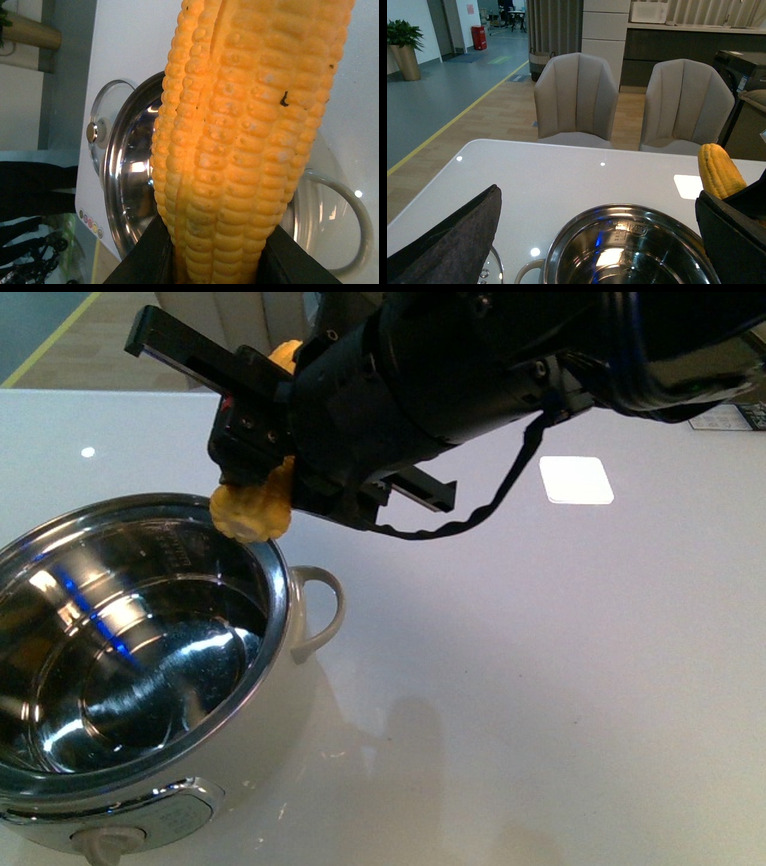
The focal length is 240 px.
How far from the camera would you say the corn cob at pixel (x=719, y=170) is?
About 24cm.

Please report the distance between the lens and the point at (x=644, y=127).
Roughly 136cm.

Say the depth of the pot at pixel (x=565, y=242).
Its depth is about 33cm.

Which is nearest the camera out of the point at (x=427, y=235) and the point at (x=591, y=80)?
Looks like the point at (x=427, y=235).

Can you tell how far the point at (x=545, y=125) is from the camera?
Roughly 142cm from the viewpoint.

